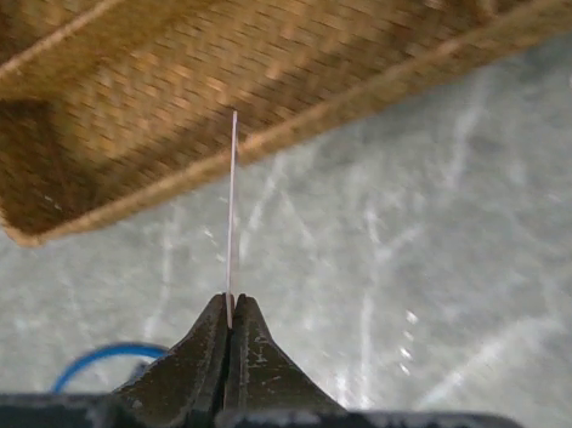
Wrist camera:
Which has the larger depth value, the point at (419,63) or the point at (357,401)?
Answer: the point at (357,401)
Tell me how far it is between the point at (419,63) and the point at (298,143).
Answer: 8.7 centimeters
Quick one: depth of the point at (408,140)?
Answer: 26.2 centimeters
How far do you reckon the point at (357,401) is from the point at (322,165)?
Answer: 13.3 centimeters
